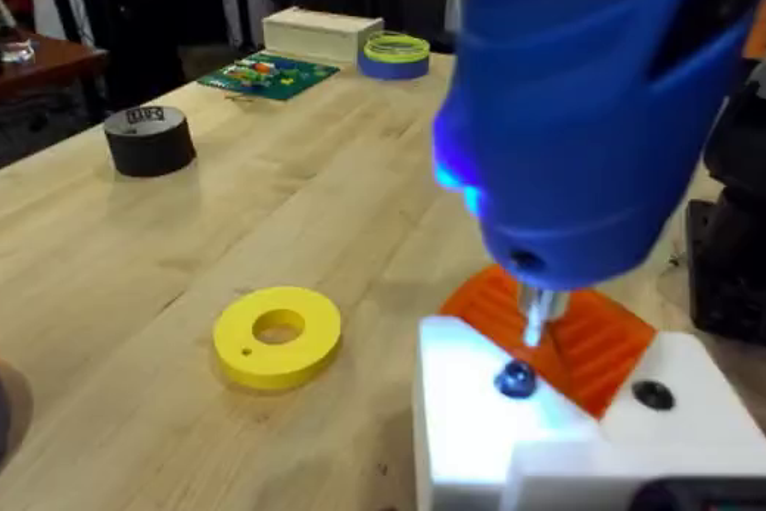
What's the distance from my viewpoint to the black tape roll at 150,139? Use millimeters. around 571 mm
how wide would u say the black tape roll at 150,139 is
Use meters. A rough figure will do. around 0.08 m
